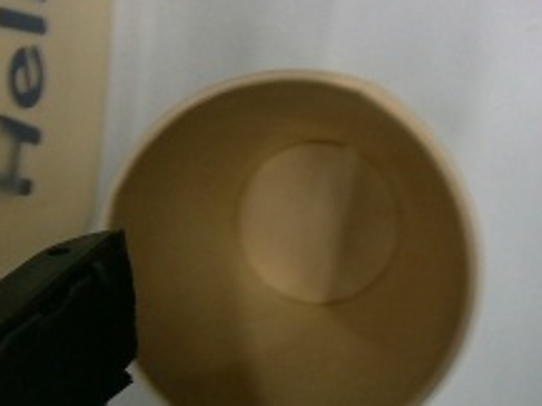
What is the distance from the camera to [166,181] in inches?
4.93

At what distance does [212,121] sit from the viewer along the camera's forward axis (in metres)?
0.12

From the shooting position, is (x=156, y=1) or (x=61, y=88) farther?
(x=156, y=1)

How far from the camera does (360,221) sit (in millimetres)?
177

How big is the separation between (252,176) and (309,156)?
0.066 ft

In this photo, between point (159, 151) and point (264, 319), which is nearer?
point (159, 151)

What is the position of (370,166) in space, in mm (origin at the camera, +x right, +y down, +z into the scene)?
(32, -12, 174)

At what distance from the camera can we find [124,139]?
19.2 centimetres

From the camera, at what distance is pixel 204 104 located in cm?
10.5

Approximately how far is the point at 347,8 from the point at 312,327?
0.10 meters

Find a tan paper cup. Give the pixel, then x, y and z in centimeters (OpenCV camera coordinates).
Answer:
[297, 266], at (0.9, 2.2, 18.3)

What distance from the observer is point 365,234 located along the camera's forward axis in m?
0.18

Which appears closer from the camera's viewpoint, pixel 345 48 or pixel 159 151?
pixel 159 151

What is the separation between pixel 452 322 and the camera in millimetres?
102

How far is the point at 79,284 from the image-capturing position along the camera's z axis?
7.9 cm

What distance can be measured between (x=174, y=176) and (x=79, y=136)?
5.9 centimetres

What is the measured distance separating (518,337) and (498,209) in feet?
0.15

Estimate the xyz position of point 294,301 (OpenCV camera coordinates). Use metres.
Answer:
(0.008, 0.033, 0.182)
